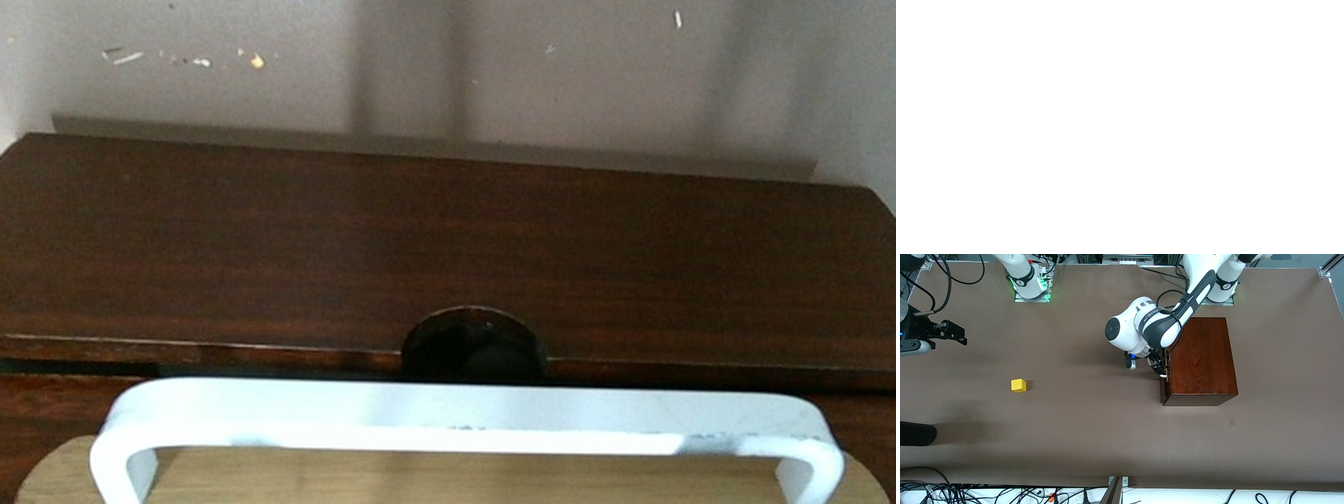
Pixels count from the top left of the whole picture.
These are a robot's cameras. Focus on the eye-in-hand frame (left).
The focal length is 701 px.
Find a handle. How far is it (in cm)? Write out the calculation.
Location: (469, 418)
Opposite edges: (92, 445), (839, 449)
Size in the image = √((839 − 92)² + (449 − 445)²) = 747 px
Real size ≈ 15.7 cm
Distance from the camera = focal length × real size ÷ size in the image = 701 × 15.7 ÷ 747 = 14.7 cm
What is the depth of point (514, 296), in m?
0.21
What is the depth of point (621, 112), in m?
0.27
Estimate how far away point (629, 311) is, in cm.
21.0
